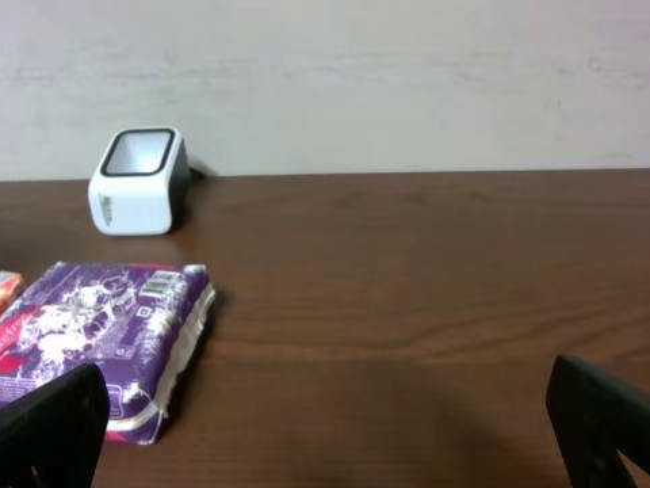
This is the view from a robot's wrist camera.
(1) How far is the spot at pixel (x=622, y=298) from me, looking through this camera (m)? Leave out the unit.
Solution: 0.363
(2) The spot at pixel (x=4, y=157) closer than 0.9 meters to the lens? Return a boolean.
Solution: true
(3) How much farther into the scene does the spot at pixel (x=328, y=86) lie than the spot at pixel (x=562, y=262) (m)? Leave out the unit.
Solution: 0.130
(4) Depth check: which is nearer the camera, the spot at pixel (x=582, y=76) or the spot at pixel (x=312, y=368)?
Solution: spot at pixel (x=312, y=368)
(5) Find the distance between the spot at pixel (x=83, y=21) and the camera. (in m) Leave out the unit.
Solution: 0.509
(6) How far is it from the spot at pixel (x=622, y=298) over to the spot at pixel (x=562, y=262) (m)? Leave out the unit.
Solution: 0.061
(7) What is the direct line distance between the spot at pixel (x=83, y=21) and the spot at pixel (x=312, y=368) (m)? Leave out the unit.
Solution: 0.487
